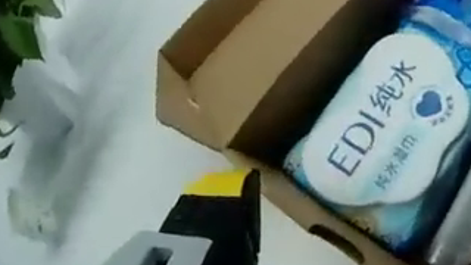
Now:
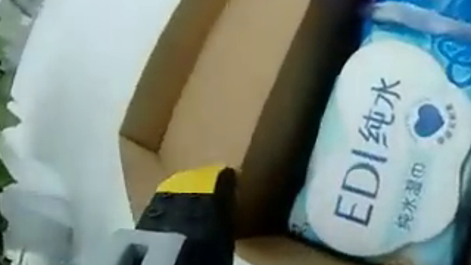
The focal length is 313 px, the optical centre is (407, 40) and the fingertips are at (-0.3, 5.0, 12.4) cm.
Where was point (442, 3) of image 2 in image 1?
[470, 17]
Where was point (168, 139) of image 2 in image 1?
[202, 69]
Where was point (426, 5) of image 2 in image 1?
[457, 16]
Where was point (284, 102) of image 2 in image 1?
[314, 58]
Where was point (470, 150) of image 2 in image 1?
[457, 138]
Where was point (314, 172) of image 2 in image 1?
[321, 123]
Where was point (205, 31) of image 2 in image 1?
out of view
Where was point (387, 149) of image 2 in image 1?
[388, 117]
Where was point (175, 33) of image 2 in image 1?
out of view
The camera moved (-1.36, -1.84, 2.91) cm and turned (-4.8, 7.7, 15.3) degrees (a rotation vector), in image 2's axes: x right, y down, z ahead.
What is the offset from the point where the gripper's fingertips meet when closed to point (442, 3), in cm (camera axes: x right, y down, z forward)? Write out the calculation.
Same point in image 1: (470, 17)
Lens distortion: small
Without the rotation = (470, 17) rotated by (4.8, -7.7, -15.3) degrees = (416, -19)
Shift in x = 416 - 442 = -26 px
Pixels from centre = 416 - 407 = 9 px
Depth = (focal length * move right - pixels from centre * move ahead) / shift = (313 * (-1.36) - 9 * 2.91) / (-26) = (-425.68 - 26.19) / (-26) = -451.87 / (-26) = 17.4 cm
Right of the camera = (x - centre x) * depth / focal length = (442 - 407) * 17.4 / 313 = 1.9 cm
Down from the camera = (y - centre y) * depth / focal length = (3 - 40) * 17.4 / 313 = -2.1 cm
From the fingertips = (right, down, depth) - fingertips = (1.9, -2.1, 17.4) - (-0.3, 5.0, 12.4) = (2.2, -7.1, 5.0) cm
Between the fingers? no
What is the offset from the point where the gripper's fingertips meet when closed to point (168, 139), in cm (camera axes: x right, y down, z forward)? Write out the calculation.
Same point in image 1: (202, 69)
Lens distortion: too large to triangulate
Depth ≈ 18.2 cm
Right of the camera ≈ -18.6 cm
Down from the camera ≈ 7.7 cm
From the fingertips = (right, down, depth) - fingertips = (-18.6, 7.7, 18.2) - (-0.3, 5.0, 12.4) = (-18.3, 2.7, 5.8) cm
Between the fingers? no
